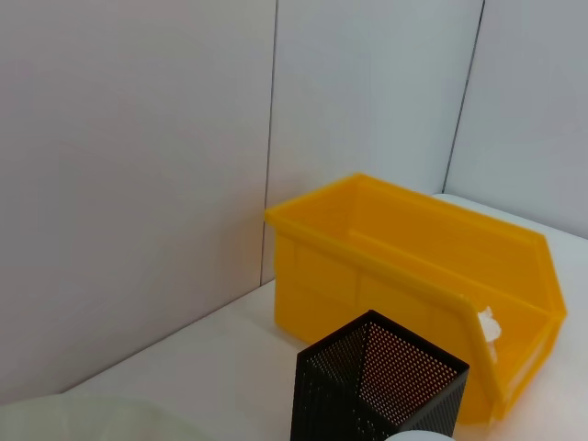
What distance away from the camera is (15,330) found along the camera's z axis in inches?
14.86

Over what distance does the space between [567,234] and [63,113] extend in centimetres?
64.9

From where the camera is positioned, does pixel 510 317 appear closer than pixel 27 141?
No

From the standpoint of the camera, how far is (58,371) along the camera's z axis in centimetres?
41.8

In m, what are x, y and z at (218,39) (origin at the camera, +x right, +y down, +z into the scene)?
(-0.052, -0.137, 0.421)

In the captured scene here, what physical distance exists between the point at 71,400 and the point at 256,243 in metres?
0.242

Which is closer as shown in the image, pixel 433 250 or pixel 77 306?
pixel 77 306

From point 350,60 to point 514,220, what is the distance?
371 mm

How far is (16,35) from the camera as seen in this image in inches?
12.22

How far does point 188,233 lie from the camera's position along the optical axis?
1.547 ft

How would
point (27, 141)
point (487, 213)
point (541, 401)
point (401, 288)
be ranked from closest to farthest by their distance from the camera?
point (27, 141), point (401, 288), point (541, 401), point (487, 213)

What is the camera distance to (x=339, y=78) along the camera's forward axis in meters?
0.557

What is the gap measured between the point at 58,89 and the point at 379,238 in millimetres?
324

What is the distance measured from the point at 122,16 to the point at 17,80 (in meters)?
0.078

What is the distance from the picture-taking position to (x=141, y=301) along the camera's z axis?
45.9 cm

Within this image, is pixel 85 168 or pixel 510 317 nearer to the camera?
pixel 85 168

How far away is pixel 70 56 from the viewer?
1.110 ft

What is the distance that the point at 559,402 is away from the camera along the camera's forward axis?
459 mm

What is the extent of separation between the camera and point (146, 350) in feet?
1.570

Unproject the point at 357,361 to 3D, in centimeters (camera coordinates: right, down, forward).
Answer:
(4.7, 9.3, 37.4)

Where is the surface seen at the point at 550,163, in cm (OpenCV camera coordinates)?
(35.3, -8.0, 75.8)

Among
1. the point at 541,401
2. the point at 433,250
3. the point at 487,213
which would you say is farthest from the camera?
the point at 487,213

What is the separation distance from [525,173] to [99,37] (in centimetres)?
62.4
